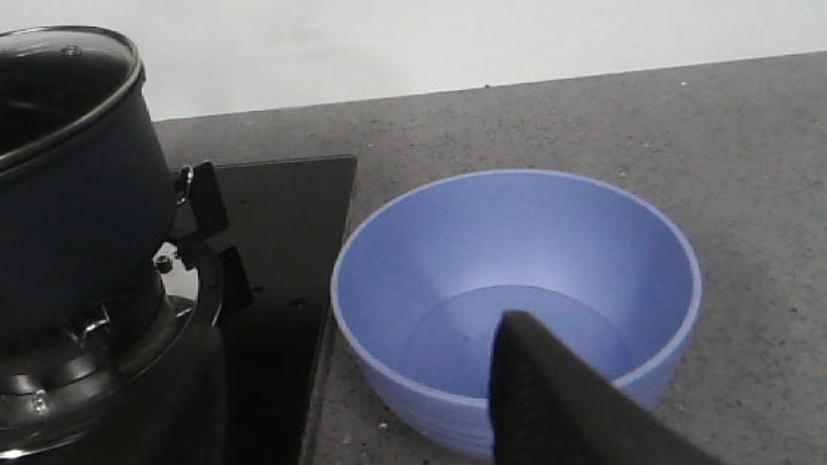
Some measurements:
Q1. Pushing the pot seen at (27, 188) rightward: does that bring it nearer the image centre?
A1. yes

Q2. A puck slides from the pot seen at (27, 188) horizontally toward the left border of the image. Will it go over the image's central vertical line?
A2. no

